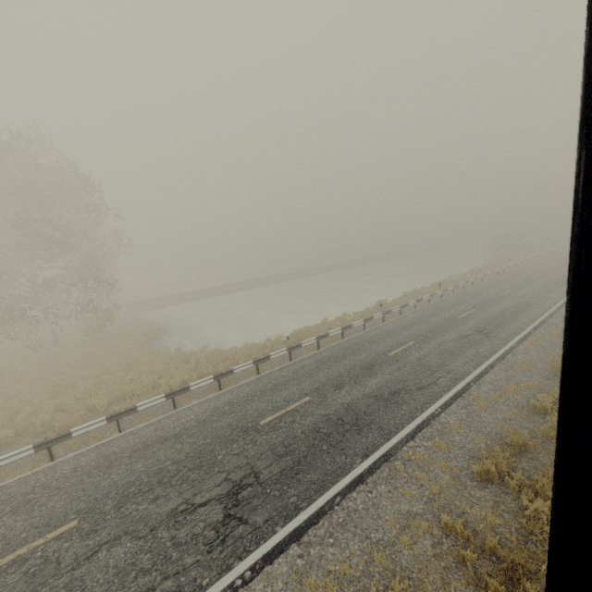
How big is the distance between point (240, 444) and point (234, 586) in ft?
12.6

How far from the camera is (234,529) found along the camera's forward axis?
6.55m

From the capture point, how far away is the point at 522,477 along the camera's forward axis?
6961 millimetres

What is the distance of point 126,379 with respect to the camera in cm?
1559

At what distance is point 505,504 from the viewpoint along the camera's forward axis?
659cm

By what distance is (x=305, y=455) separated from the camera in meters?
8.51

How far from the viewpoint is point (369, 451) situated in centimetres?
843

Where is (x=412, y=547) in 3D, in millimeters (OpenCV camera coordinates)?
(2312, 5001, 5895)

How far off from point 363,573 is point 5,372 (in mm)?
23773

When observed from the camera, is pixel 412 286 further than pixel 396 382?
Yes

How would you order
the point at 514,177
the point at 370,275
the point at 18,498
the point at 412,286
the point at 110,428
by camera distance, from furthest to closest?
the point at 514,177
the point at 370,275
the point at 412,286
the point at 110,428
the point at 18,498

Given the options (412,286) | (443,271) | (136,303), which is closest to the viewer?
(412,286)

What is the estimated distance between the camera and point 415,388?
37.1 ft

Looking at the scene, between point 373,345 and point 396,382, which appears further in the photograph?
point 373,345

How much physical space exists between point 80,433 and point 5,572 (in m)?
4.33

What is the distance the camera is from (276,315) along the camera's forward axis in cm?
2880

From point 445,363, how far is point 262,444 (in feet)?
28.8

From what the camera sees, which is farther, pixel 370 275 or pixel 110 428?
pixel 370 275

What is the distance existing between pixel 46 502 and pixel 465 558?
10.1 metres

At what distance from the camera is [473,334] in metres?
16.0

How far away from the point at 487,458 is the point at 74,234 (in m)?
25.7
